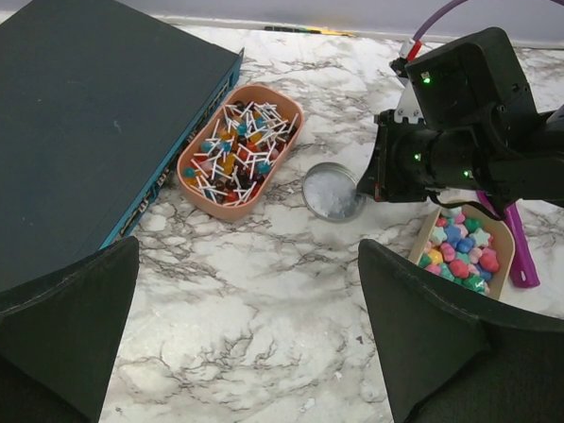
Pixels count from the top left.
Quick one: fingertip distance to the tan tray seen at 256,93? 39.2 centimetres
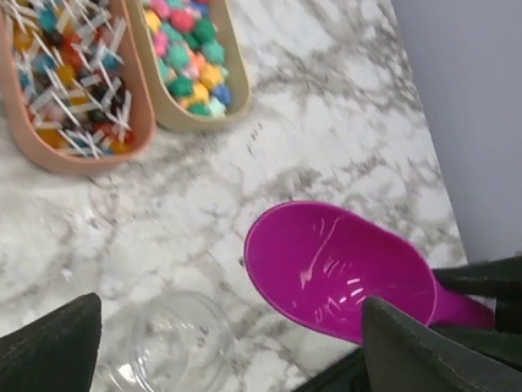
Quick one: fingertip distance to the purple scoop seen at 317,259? 8.8 centimetres
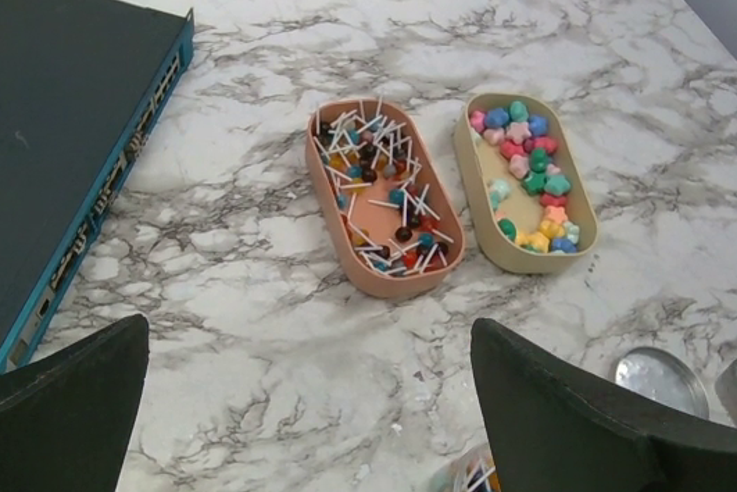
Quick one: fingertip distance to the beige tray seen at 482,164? 44.3 centimetres
